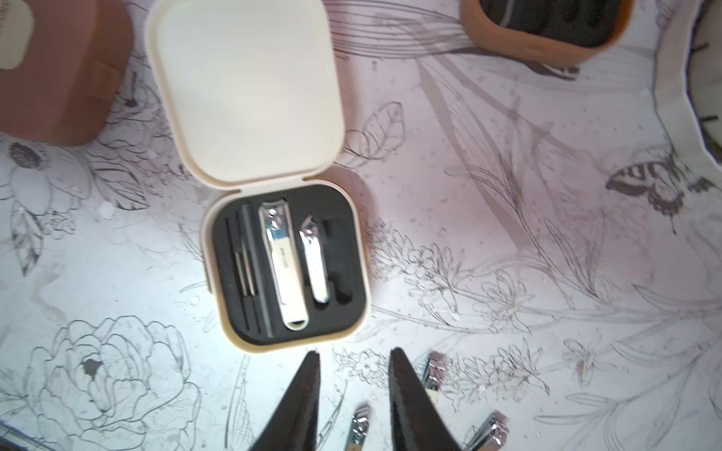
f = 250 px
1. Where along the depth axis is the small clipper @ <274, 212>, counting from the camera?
Maybe 17.2 cm.
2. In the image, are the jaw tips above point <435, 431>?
Yes.
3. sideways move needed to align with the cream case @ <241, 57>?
Estimate: 7.6 cm to the left.
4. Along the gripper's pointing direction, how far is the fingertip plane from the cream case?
I'd say 13.0 cm.
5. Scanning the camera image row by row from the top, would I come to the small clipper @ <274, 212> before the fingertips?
Yes.
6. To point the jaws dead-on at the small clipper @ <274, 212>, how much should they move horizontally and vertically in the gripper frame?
Just 5.6 cm to the left and 1.6 cm up.
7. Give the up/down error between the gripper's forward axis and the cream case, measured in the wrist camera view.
Should be 10.3 cm up.
